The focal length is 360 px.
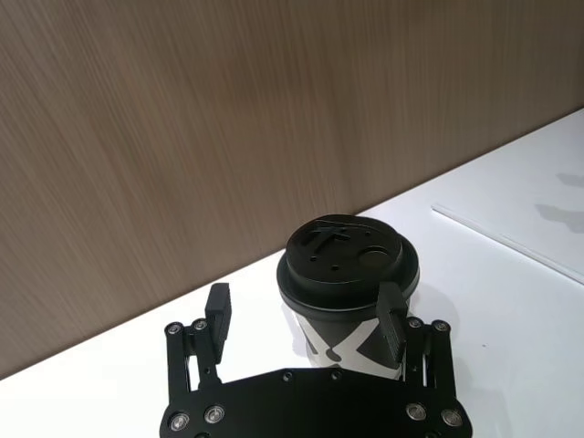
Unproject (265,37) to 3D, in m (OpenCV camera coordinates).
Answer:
(-0.023, -0.170, 0.331)

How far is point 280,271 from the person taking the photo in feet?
0.751

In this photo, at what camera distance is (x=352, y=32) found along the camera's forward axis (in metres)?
0.366

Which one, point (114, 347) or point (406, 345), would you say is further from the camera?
point (114, 347)

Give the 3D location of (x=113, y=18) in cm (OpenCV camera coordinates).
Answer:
(-13.7, -15.7, 27.5)

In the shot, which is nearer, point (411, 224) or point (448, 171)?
point (411, 224)

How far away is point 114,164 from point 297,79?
192 millimetres

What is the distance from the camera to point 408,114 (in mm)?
439

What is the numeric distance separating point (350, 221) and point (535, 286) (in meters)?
0.174

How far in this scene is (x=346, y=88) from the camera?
387 mm

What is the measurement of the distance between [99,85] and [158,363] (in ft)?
0.795

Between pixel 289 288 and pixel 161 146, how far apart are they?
7.74 inches

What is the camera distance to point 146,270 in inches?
14.43

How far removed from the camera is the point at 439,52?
1.386ft

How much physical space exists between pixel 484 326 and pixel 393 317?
14.8 centimetres

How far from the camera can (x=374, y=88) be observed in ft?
1.324

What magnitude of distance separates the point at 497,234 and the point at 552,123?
35.8 centimetres

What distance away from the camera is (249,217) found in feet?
1.299

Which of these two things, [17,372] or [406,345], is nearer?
[406,345]

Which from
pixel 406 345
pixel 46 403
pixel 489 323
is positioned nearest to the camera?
pixel 406 345

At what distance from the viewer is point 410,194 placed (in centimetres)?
47.2

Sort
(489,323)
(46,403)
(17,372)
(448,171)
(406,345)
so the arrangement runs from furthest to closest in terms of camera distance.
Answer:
(448,171), (17,372), (46,403), (489,323), (406,345)

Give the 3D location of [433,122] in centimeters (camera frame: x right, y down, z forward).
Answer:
(18.5, -12.7, 46.2)
